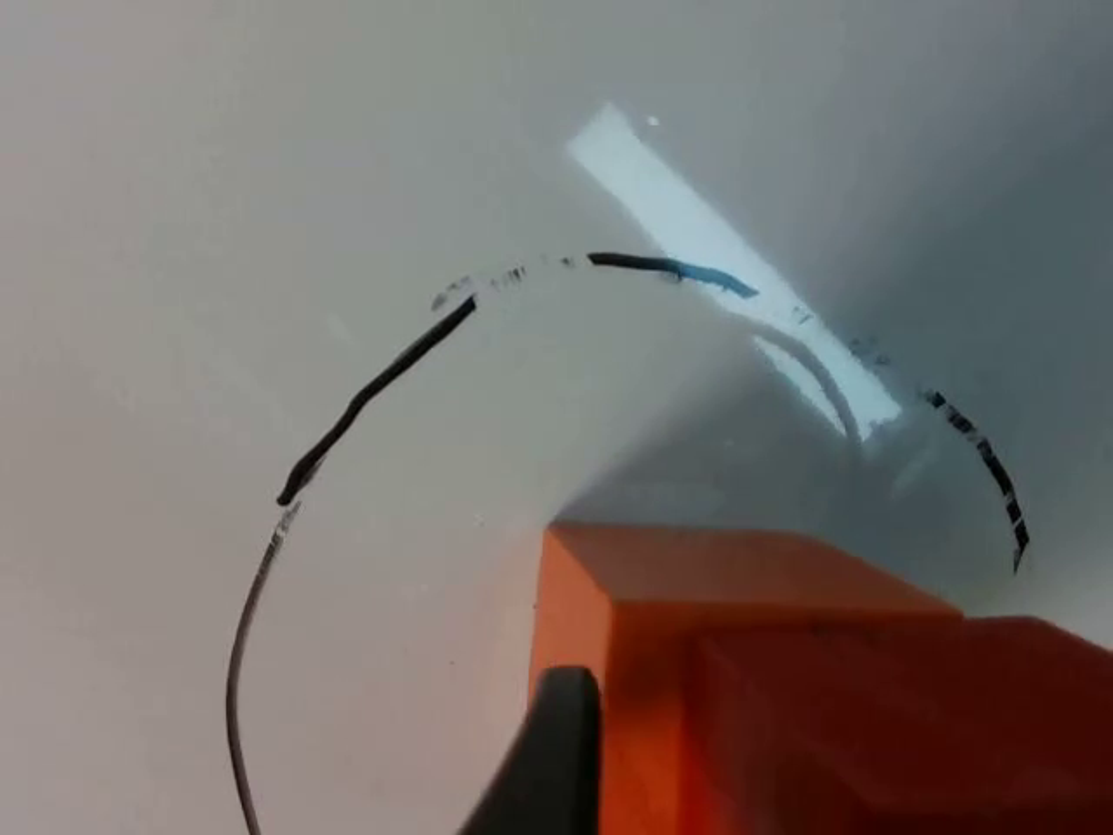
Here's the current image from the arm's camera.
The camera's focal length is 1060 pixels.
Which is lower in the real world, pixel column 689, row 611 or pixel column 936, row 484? Of pixel column 689, row 611 and pixel column 936, row 484, pixel column 936, row 484 is lower.
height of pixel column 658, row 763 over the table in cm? Pixel column 658, row 763 is 5.4 cm above the table.
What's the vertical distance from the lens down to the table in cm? The lens's height over the table is 18.0 cm.
